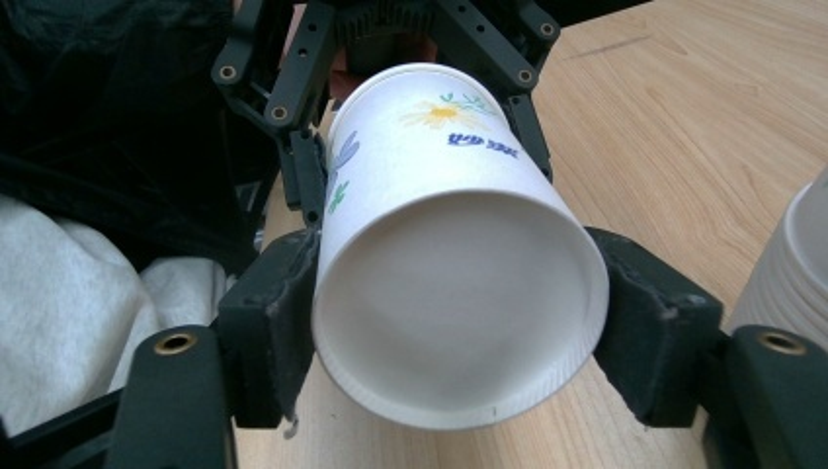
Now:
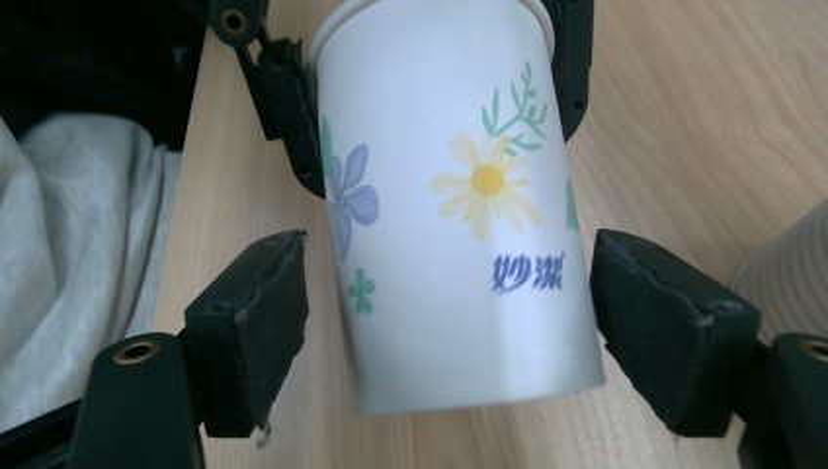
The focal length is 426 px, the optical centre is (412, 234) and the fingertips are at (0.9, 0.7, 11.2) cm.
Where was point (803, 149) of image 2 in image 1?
[756, 244]
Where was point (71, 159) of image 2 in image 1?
[171, 292]
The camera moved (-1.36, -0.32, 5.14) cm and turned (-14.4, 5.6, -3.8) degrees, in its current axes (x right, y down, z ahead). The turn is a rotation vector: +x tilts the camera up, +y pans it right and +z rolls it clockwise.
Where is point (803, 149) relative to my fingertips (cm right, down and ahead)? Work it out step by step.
Match in image 1: (756, 244)
Lens distortion: small
Without the rotation = (756, 244) rotated by (14.4, -5.6, 3.8) degrees = (700, 159)
Parallax in x = 700 - 803 = -103 px
Pixels from centre = 700 - 412 = 288 px
Depth = (focal length * move right - pixels from centre * move ahead) / parallax = (426 * (-1.36) - 288 * 5.14) / (-103) = (-579.36 - 1480.32) / (-103) = -2059.68 / (-103) = 20.0 cm
Right of the camera = (x - centre x) * depth / focal length = (803 - 412) * 20.0 / 426 = 18.4 cm
Down from the camera = (y - centre y) * depth / focal length = (149 - 234) * 20.0 / 426 = -4.0 cm
From the fingertips = (right, down, depth) - fingertips = (18.4, -4.0, 20.0) - (0.9, 0.7, 11.2) = (17.5, -4.7, 8.8) cm
Would the fingertips close on that exact spot? no
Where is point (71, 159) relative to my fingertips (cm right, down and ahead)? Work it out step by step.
Match in image 1: (171, 292)
Lens distortion: small
Without the rotation = (171, 292) rotated by (14.4, -5.6, 3.8) degrees = (112, 166)
Parallax in x = 112 - 71 = 41 px
Pixels from centre = 112 - 412 = -300 px
Depth = (focal length * move right - pixels from centre * move ahead) / parallax = (426 * (-1.36) - (-300) * 5.14) / 41 = (-579.36 - (-1542)) / 41 = 962.64 / 41 = 23.5 cm
Right of the camera ≈ -19.1 cm
Down from the camera ≈ -4.2 cm
From the fingertips = (right, down, depth) - fingertips = (-19.1, -4.2, 23.5) - (0.9, 0.7, 11.2) = (-20.0, -4.9, 12.3) cm
Would the fingertips close on that exact spot? no
